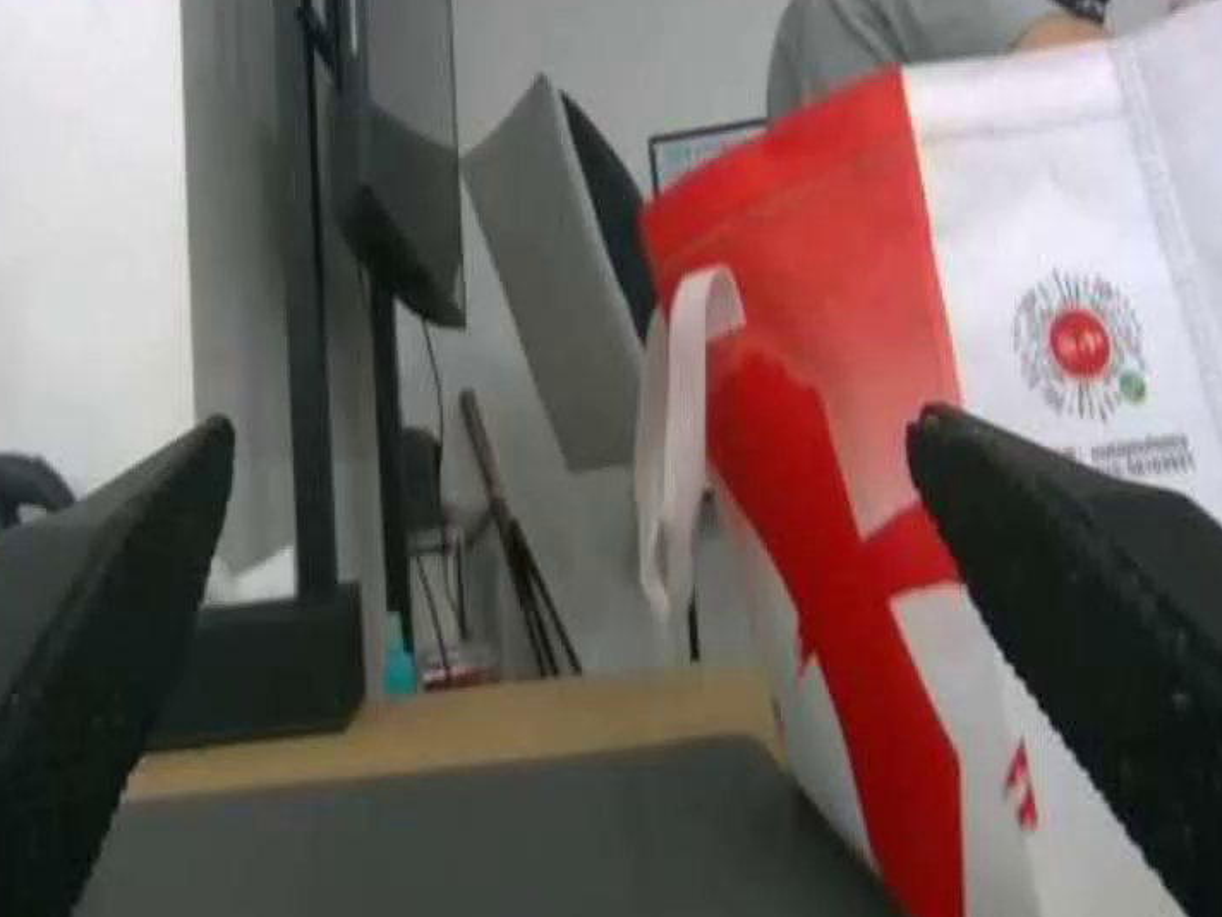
> Could a parallel gripper set to 1 inch close around the small round logo at <1075, 318>?
no
